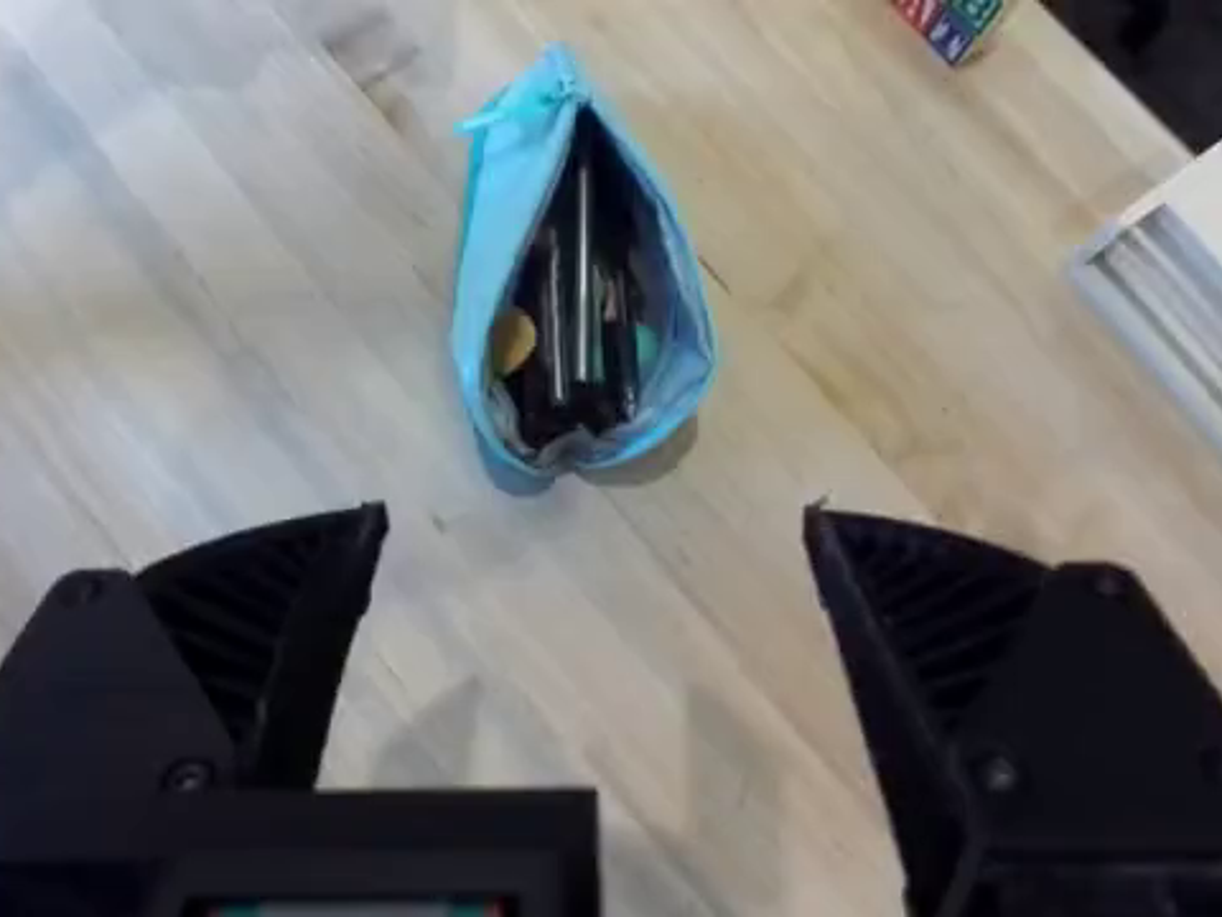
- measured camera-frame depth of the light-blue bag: 467 mm
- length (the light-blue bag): 204 mm
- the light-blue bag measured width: 114 mm
